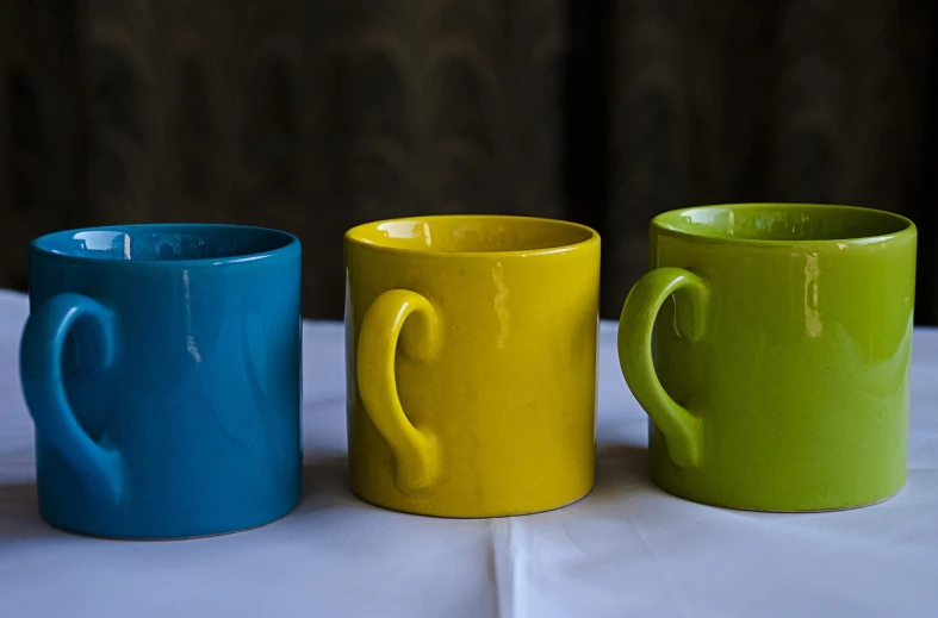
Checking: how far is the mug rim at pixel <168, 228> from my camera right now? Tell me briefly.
The mug rim at pixel <168, 228> has a depth from the camera of 59.4 centimeters.

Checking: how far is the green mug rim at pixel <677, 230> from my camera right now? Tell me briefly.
The green mug rim at pixel <677, 230> has a depth from the camera of 58.6 centimeters.

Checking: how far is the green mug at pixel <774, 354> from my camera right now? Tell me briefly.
The green mug at pixel <774, 354> has a depth from the camera of 55.8 centimeters.

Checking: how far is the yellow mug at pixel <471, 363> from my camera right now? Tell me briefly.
The yellow mug at pixel <471, 363> has a depth from the camera of 55.2 centimeters.

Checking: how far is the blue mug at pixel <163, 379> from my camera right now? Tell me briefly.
The blue mug at pixel <163, 379> has a depth from the camera of 53.7 centimeters.

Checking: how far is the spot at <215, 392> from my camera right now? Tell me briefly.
The spot at <215, 392> has a depth from the camera of 54.3 centimeters.

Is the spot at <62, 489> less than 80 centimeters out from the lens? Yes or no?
Yes

